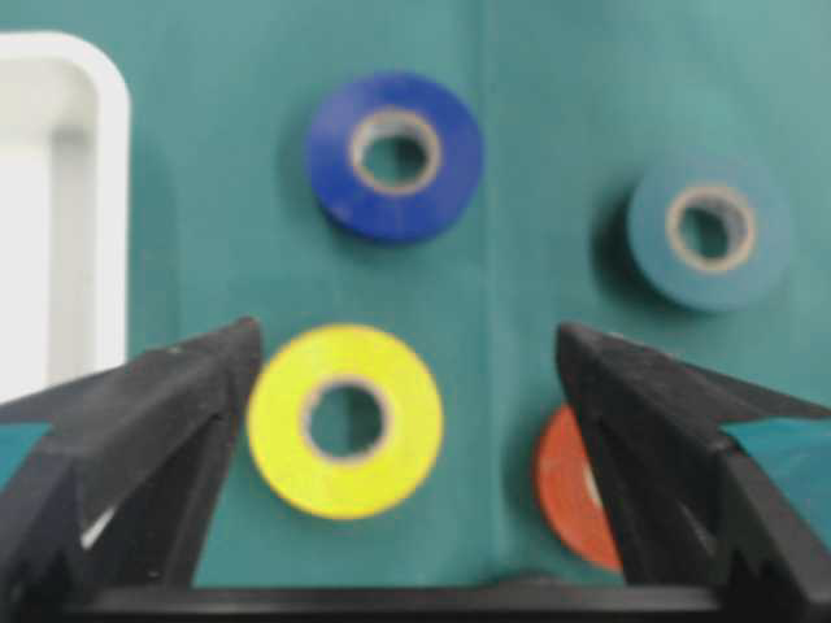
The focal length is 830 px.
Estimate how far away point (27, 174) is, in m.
0.35
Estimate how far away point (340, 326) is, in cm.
34.9
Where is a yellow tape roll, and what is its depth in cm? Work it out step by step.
Location: (335, 356)
Edge pixels: (344, 325), (344, 518)
Size in pixels = 518 - 325 = 193 px
Physical size ≈ 7.5 cm
Depth = focal length * physical size / size in pixels = 830 * 7.5 / 193 = 32.3 cm
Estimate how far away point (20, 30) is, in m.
0.37
